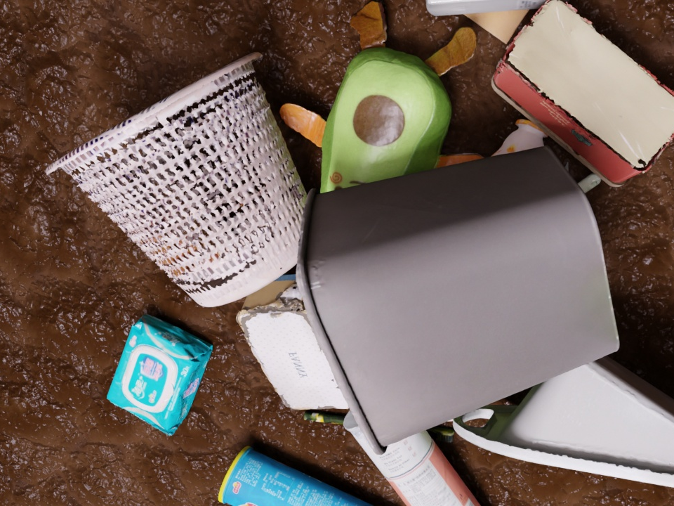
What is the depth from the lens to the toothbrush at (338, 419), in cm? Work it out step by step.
Edges: (304, 413), (453, 435)
Physical size across the line of sight ≈ 18.1 cm
Size in the image = √((453 − 304)² + (435 − 413)²) = 151 px
Focal length ≈ 640 px
Distance = focal length × physical size / size in the image = 640 × 18.1 / 151 = 76.7 cm
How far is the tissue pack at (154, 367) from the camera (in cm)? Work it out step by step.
Edges: (177, 327), (140, 418)
Physical size across the line of sight ≈ 12.2 cm
Size in the image = √((177 − 140)² + (418 − 327)²) = 98 px
Distance = focal length × physical size / size in the image = 640 × 12.2 / 98 = 79.7 cm
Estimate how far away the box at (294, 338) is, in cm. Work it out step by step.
Edges: (271, 283), (326, 409)
Physical size across the line of sight ≈ 15.0 cm
Size in the image = √((326 − 271)² + (409 − 283)²) = 137 px
Distance = focal length × physical size / size in the image = 640 × 15.0 / 137 = 70.1 cm
